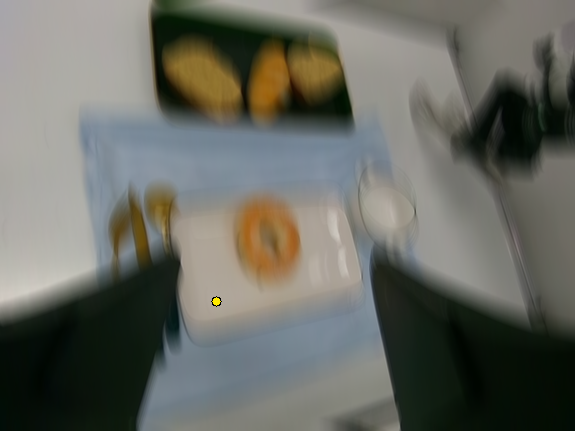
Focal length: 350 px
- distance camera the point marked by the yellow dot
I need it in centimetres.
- 41.9 centimetres
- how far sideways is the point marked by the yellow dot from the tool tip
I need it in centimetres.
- 8.0 centimetres to the left
